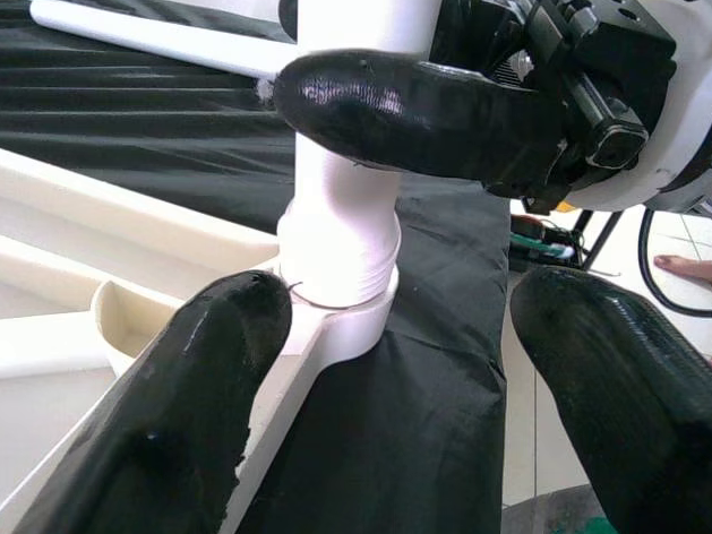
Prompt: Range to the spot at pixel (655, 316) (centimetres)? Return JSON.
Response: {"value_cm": 6.9}

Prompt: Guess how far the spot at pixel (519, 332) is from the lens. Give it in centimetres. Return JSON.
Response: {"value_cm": 9.8}

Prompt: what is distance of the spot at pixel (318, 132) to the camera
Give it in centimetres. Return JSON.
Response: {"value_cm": 8.6}

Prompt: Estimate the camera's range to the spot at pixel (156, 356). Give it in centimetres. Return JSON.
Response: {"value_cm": 6.5}

